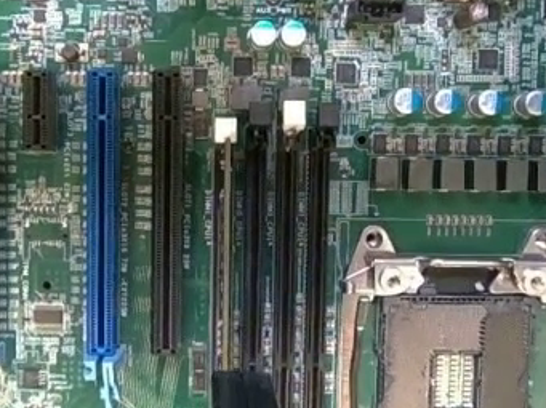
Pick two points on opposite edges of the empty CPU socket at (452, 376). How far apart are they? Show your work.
Actual size: about 4.8 cm
Edge pixels: (382, 374), (526, 380)
Apparent size = sqrt((526 - 382)^2 + (380 - 374)^2) = 144 px
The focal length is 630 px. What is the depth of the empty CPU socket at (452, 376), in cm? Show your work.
Distance = focal length * actual size / apparent size = 630 * 4.8 / 144 = 21.0 cm
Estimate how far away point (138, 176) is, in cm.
20.7
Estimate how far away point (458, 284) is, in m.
0.206
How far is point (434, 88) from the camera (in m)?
0.204
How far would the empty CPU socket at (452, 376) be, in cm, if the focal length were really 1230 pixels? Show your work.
Distance = focal length * actual size / apparent size = 1230 * 4.8 / 144 = 41.0 cm
